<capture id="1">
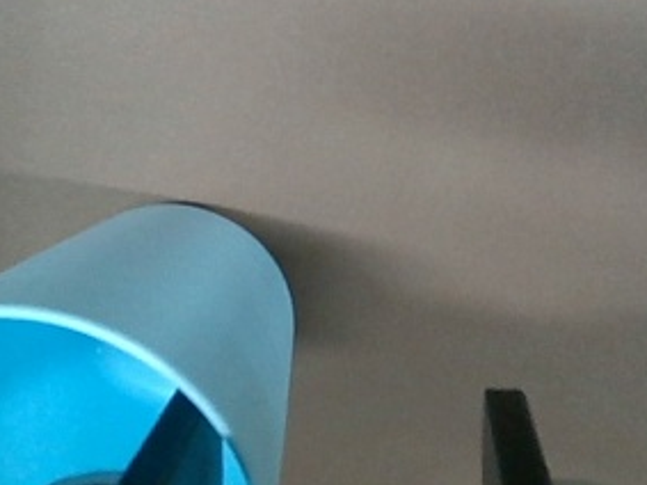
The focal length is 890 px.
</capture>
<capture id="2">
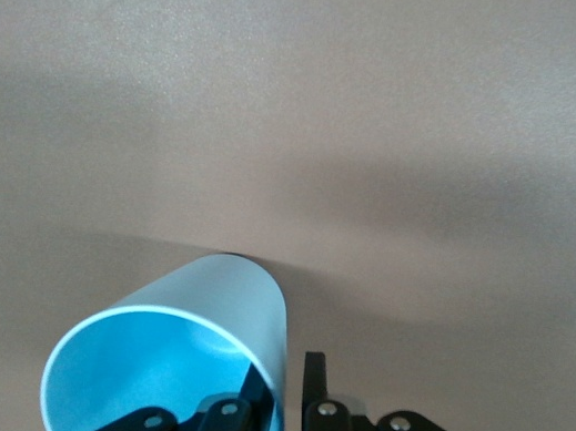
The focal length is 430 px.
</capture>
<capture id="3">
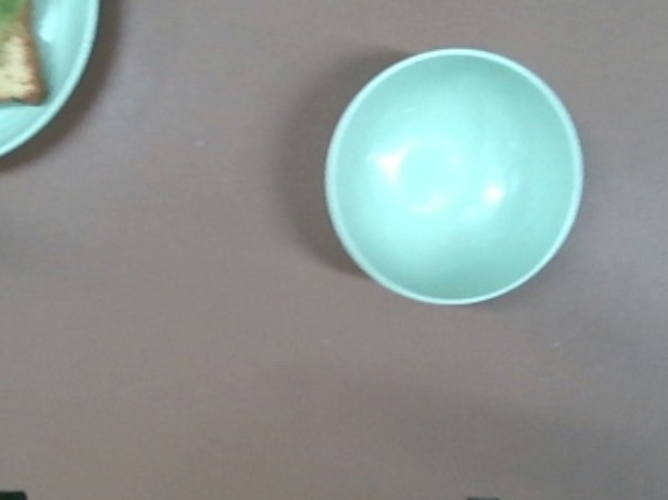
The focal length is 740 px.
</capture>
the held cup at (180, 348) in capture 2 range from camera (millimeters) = 206
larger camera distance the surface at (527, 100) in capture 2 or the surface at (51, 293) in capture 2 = surface at (51, 293) in capture 2
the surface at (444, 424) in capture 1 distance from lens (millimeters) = 236
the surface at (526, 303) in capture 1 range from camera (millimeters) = 221
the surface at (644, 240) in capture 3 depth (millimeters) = 463
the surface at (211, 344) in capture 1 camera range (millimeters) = 155
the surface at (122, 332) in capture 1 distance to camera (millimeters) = 140
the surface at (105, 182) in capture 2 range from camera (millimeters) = 205
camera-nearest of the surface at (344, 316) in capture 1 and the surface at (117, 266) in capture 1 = surface at (117, 266) in capture 1
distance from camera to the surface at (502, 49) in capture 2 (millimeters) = 177
